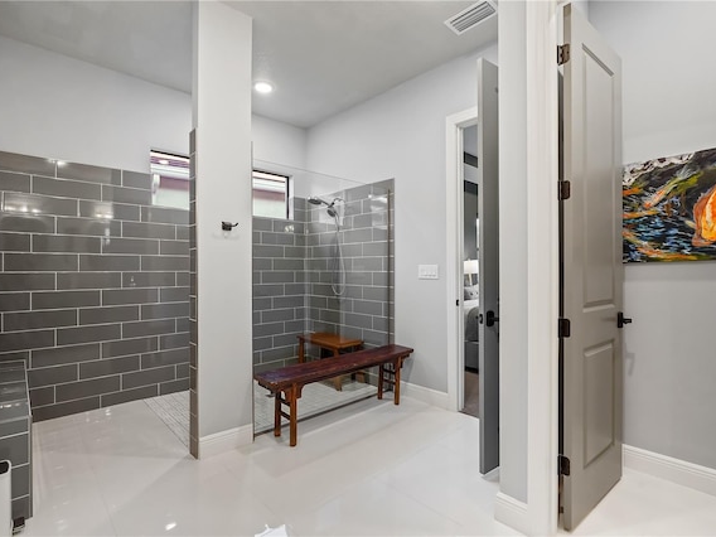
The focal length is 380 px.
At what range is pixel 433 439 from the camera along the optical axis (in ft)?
8.30

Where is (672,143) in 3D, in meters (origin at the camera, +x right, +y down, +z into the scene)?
(1.70, -0.68, 2.00)

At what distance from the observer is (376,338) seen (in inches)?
136

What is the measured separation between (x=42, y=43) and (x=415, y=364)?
3784mm

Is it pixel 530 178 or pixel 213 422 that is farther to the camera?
pixel 213 422

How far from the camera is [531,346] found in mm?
1597

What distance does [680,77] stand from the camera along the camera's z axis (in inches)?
77.7

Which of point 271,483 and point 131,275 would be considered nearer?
point 271,483

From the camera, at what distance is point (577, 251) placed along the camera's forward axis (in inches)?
65.0

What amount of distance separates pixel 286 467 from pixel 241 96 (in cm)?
232

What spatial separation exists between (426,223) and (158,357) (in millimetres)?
2599

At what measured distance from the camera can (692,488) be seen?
1.90m

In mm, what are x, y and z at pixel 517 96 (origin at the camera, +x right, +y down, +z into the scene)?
(719, -774, 1683)

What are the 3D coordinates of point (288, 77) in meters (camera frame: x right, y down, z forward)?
(-0.61, -1.67, 3.31)

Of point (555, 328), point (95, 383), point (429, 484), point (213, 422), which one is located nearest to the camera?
point (555, 328)

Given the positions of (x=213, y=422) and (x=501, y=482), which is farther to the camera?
(x=213, y=422)

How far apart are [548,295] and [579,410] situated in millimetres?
556

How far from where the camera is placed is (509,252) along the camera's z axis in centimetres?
171

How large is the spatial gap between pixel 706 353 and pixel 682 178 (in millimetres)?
914

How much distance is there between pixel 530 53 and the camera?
160 centimetres

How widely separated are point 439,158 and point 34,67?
10.2 feet

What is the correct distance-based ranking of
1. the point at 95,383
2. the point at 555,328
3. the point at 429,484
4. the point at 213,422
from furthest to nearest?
the point at 95,383 > the point at 213,422 > the point at 429,484 > the point at 555,328

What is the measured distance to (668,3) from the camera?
1.99m
